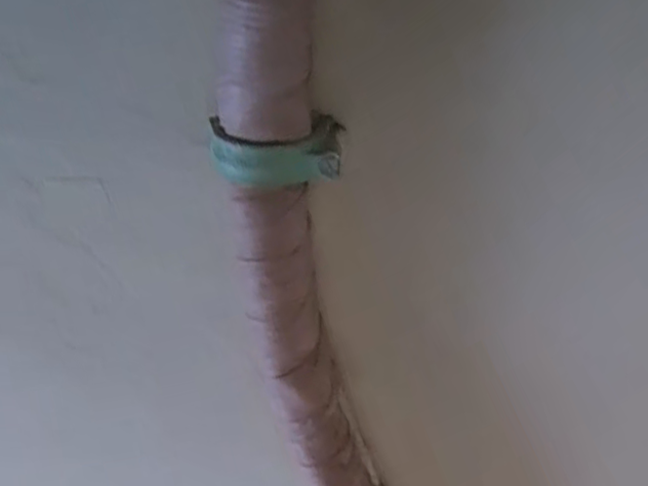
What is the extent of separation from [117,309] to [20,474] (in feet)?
0.699

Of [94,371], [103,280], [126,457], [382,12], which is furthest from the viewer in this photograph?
[126,457]

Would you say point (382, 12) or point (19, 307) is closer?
point (382, 12)

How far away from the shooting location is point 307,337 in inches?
12.23

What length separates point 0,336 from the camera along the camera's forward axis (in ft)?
1.314

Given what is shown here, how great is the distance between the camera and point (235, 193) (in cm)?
27.4

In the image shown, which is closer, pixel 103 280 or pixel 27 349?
pixel 103 280

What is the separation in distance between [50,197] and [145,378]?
11.7 centimetres

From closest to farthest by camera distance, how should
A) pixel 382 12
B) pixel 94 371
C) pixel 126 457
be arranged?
pixel 382 12, pixel 94 371, pixel 126 457

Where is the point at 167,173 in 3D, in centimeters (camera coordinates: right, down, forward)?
(-7.0, -3.1, 30.6)

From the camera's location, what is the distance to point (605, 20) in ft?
1.119

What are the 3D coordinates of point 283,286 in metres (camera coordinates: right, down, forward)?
(-0.017, 0.018, 0.292)

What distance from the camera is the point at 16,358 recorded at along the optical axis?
407 millimetres

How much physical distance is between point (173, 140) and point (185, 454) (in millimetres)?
251

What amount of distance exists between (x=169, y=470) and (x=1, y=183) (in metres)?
0.240

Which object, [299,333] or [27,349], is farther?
[27,349]

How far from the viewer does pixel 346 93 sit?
0.296 m

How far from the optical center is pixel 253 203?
0.273 metres

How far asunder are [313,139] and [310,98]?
17 millimetres

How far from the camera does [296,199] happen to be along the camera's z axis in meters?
0.274

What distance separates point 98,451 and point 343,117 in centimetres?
29.9

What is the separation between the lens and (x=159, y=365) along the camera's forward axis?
0.377 meters

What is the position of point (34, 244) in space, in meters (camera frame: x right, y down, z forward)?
(-0.151, 0.001, 0.357)
